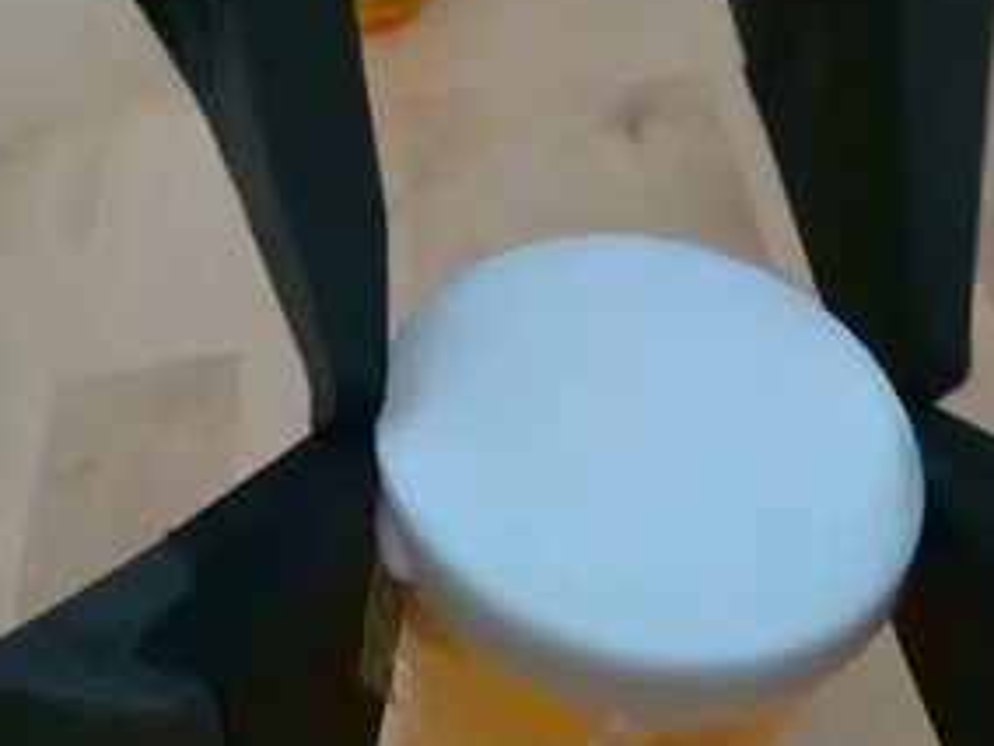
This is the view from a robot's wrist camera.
Does the cap at [652, 457] measure less than 8 centimeters from side to side? (yes/no) yes
Camera distance of the cap at [652, 457]? Round it. 9 centimeters
